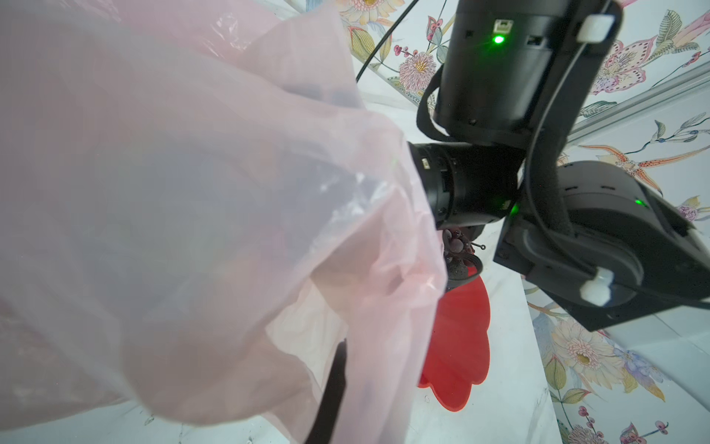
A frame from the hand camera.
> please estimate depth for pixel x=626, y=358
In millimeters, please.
538 millimeters.
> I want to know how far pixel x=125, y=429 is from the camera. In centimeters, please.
16.2 centimeters.
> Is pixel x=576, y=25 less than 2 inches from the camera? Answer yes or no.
No.
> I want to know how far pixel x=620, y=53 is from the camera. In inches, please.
20.7 inches.
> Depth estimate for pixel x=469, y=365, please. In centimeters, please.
34.1 centimeters.
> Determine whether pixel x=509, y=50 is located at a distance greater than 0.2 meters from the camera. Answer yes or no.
No.
